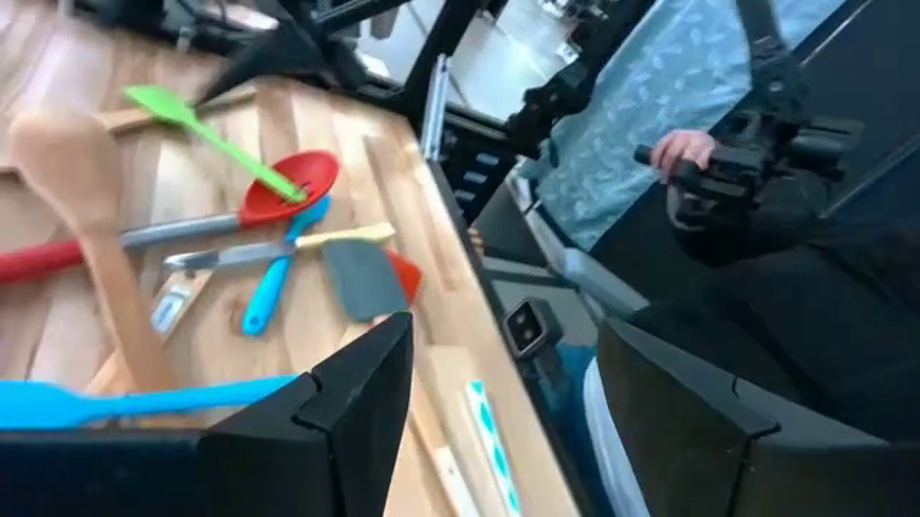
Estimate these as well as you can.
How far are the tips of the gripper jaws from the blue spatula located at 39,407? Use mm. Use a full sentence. The gap between the jaw tips and the blue spatula located at 39,407 is about 259 millimetres.
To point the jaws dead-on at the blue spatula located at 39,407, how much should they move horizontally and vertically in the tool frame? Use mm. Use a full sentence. The alignment correction needed for the blue spatula located at 39,407 in the tool frame is 223 millimetres to the left and 91 millimetres down.
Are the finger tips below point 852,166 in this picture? Yes.
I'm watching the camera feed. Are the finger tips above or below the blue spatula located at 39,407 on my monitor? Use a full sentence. In the frame, the finger tips are above the blue spatula located at 39,407.
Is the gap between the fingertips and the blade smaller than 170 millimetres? no
